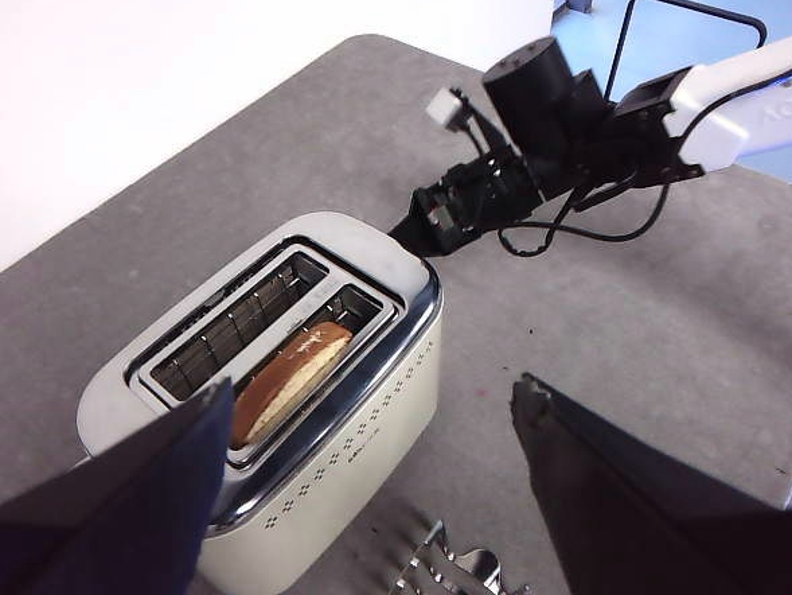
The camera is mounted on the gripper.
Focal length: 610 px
In reach or out of reach: with a 20cm straight-line reach from the fingertips, is the toaster within reach? Answer yes or no.
no
Is the bread located right or left of the gripper in the camera view?
left
On screen, must the toaster move down or up to reach the bread?
up
